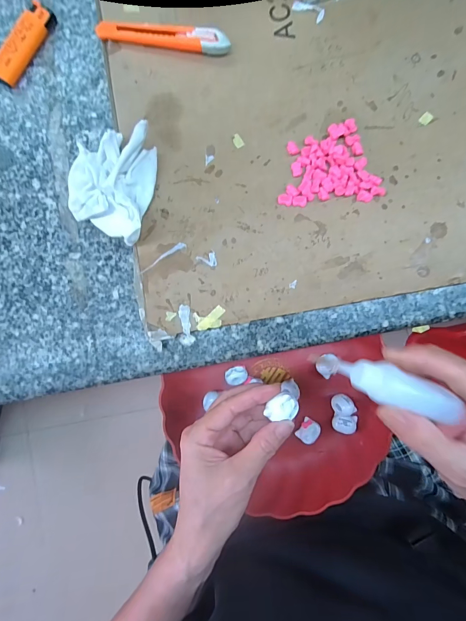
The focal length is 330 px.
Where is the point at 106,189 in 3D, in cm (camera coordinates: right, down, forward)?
(-10.1, -9.7, 26.1)

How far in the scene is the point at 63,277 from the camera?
30.3 centimetres

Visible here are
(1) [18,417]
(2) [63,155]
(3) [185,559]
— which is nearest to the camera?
(3) [185,559]

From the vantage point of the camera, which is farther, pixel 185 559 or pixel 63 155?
pixel 63 155

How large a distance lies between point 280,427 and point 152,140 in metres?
0.266

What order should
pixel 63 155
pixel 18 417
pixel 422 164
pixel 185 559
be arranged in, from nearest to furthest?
1. pixel 185 559
2. pixel 422 164
3. pixel 63 155
4. pixel 18 417

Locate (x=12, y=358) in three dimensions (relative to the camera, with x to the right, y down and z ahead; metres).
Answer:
(-0.201, 0.044, 0.300)

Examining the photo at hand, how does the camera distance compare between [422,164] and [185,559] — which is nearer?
[185,559]

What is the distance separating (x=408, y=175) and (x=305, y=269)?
117mm

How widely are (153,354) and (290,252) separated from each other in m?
0.150

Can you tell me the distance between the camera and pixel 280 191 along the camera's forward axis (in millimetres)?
284

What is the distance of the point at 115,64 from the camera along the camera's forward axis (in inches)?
11.74

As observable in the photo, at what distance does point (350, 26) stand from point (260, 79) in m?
0.092

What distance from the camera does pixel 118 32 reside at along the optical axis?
295mm

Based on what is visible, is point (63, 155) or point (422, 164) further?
point (63, 155)

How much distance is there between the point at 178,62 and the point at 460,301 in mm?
325

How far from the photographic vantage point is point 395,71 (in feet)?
0.937

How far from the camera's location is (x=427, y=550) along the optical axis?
10.79 inches

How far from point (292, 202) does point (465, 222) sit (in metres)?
0.142

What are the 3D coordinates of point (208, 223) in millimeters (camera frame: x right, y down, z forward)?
(-21, -75, 285)

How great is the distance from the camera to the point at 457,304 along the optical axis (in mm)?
279

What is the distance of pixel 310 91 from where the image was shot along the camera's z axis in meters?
0.290

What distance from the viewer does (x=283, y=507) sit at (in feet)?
1.133
